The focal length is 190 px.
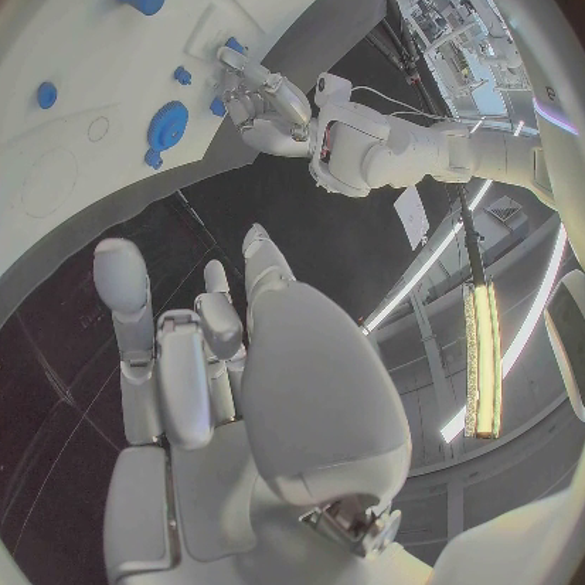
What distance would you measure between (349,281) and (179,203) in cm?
103.9

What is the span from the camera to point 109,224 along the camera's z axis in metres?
0.207

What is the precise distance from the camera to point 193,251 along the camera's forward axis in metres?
0.867

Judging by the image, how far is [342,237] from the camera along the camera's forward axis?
3.612 ft

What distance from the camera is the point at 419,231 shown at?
114.5cm

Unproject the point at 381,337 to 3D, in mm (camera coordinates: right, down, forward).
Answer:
(1513, 593, 3026)

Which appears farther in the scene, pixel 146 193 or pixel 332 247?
pixel 332 247

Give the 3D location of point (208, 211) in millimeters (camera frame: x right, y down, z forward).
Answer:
(-441, -354, 932)

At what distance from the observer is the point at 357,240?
3.669 ft

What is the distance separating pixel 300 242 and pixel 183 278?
64.7 centimetres

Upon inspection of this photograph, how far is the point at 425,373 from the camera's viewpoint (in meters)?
2.329

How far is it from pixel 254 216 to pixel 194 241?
1.098ft

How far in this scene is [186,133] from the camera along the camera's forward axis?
24.1cm

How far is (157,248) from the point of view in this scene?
71.2cm

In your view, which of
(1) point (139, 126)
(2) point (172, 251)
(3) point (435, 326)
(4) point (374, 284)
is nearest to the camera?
(1) point (139, 126)

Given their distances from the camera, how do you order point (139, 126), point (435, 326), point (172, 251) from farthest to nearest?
point (435, 326), point (172, 251), point (139, 126)

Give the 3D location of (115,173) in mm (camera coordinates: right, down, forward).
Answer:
(-216, -125, 156)

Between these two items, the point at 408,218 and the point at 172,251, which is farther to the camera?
the point at 408,218

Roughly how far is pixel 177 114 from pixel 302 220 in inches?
35.36

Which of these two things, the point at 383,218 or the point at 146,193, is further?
the point at 383,218

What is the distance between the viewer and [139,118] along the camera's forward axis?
137 millimetres

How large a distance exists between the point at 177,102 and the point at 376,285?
4.193 feet

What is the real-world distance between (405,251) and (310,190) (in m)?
0.722
